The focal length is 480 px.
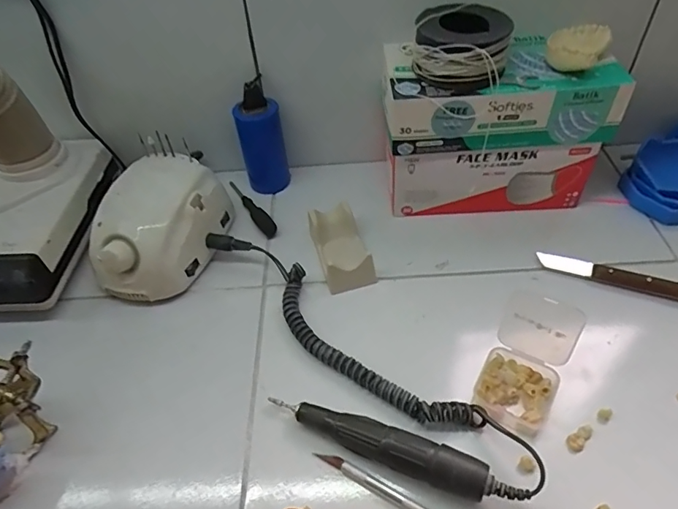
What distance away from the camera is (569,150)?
45.8 cm

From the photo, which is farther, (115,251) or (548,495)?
(115,251)

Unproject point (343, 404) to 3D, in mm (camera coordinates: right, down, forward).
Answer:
(3, 121, 390)

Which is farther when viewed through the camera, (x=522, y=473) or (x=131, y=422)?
(x=131, y=422)

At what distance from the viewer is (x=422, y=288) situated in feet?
1.53

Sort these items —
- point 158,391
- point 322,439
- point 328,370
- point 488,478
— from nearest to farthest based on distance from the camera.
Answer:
point 488,478 → point 322,439 → point 328,370 → point 158,391

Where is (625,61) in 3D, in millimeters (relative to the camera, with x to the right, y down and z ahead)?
(305, -206, 515)

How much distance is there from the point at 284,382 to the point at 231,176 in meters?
0.27

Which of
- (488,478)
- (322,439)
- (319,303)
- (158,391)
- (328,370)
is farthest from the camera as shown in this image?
(158,391)

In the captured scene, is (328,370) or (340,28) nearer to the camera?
(328,370)

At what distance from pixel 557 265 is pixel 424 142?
176 mm

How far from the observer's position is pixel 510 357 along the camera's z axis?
395 mm

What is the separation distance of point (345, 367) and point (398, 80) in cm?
25.1

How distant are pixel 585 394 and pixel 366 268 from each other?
0.684 feet

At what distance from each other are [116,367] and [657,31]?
0.66 meters

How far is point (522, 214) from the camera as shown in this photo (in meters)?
0.51

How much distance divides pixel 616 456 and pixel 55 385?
0.54 meters

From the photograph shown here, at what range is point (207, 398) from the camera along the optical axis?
1.997ft

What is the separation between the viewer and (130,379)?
0.55m

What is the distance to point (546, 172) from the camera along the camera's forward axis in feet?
1.57

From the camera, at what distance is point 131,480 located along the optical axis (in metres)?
0.68

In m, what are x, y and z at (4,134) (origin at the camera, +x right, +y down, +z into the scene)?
(-0.284, -0.101, 0.409)

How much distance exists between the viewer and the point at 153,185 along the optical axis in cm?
46.5
